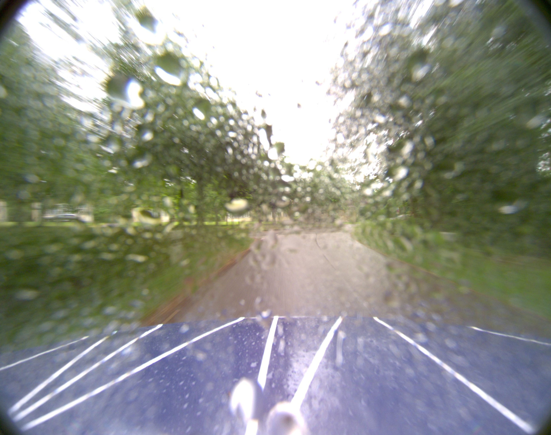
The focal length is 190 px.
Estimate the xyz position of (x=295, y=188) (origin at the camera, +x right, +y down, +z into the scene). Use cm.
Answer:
(346, -583, 3565)

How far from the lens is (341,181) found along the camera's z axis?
44070mm

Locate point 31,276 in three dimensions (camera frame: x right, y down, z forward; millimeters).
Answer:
(-5102, 1189, 4024)

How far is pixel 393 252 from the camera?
27.3 feet

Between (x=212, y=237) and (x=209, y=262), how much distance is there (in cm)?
408

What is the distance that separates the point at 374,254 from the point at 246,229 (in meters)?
22.1

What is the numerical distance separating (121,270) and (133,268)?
301 mm

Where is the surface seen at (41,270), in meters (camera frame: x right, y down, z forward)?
(-4.88, 1.06, 4.02)

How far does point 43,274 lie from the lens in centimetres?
393

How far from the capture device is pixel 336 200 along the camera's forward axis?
4361 cm

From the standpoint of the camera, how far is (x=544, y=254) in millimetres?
7375

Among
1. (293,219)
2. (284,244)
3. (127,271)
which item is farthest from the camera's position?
(293,219)

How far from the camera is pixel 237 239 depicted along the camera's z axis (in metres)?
12.5

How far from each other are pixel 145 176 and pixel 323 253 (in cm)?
1118

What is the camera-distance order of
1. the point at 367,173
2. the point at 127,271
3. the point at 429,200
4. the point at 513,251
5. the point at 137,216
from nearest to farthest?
the point at 127,271 → the point at 513,251 → the point at 429,200 → the point at 367,173 → the point at 137,216

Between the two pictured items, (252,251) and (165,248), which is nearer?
(165,248)

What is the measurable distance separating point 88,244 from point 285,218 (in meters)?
49.6

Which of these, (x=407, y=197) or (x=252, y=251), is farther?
(x=407, y=197)

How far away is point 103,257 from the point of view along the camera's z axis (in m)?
5.25

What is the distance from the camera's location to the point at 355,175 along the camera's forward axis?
69.3 ft

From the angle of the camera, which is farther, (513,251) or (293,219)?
(293,219)

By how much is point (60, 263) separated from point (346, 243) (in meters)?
13.9

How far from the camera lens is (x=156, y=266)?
6043mm
